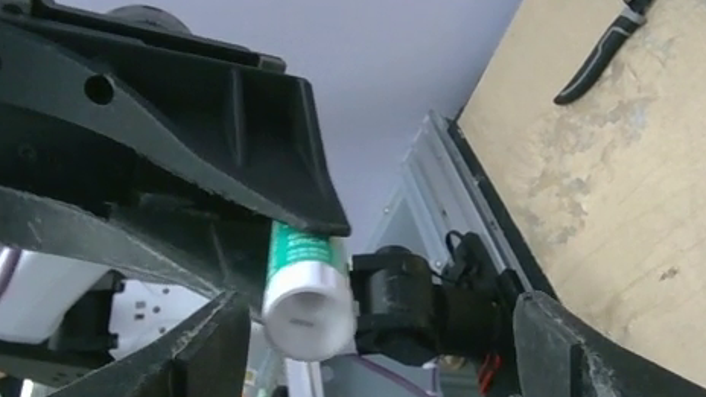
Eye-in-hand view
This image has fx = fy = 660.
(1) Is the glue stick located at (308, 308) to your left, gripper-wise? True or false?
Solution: True.
